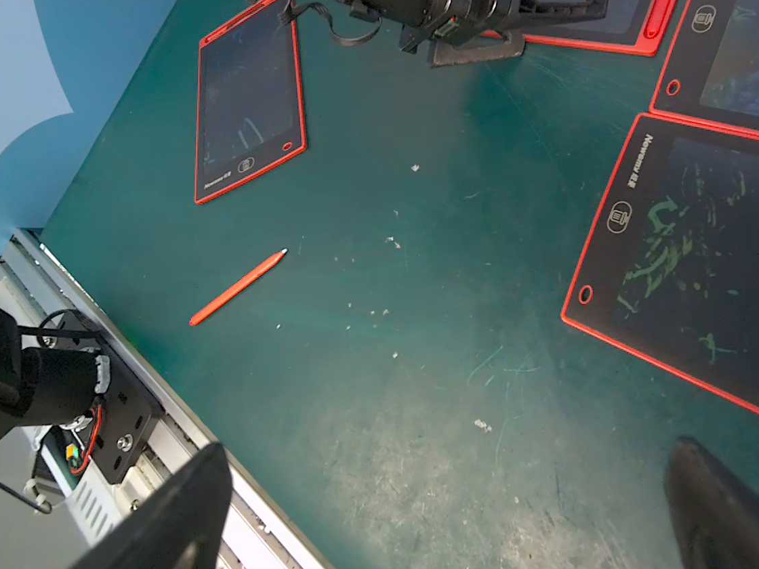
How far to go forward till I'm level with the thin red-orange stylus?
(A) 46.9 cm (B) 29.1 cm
(B)
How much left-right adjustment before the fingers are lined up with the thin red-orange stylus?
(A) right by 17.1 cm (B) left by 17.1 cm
(B)
